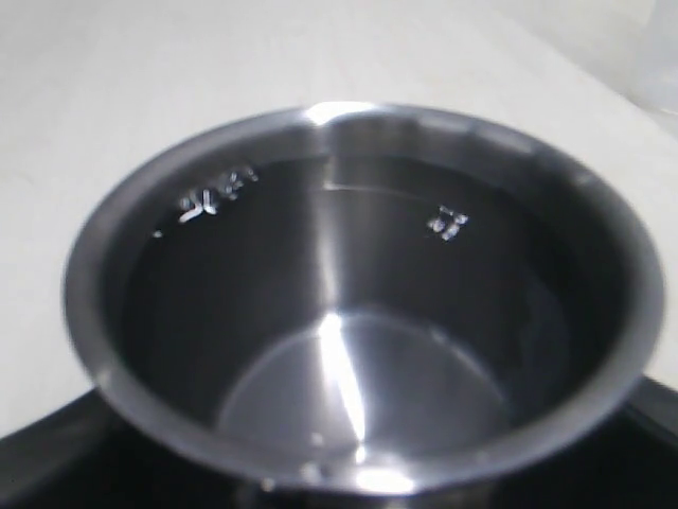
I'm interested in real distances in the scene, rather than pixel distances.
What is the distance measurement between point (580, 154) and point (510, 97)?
0.194 feet

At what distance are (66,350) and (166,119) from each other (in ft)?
0.45

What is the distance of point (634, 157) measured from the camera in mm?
240

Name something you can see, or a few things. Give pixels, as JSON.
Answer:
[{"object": "cup", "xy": [350, 308]}]

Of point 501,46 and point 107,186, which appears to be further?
point 501,46

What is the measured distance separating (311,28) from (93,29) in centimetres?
14.3

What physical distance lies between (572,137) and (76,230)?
221 mm

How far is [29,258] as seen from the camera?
182 mm

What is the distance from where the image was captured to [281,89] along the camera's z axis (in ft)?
0.94

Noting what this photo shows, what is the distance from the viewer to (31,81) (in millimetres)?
286

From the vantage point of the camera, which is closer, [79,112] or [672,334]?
[672,334]

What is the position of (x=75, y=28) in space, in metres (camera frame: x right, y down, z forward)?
(-0.171, -0.134, 0.344)

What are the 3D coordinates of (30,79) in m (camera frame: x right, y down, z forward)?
(-0.168, -0.084, 0.288)

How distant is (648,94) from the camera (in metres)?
0.28

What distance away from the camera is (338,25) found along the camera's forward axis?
1.183 feet

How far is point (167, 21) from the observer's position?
1.175ft

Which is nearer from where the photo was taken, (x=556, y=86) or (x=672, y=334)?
(x=672, y=334)

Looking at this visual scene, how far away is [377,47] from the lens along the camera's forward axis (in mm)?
334
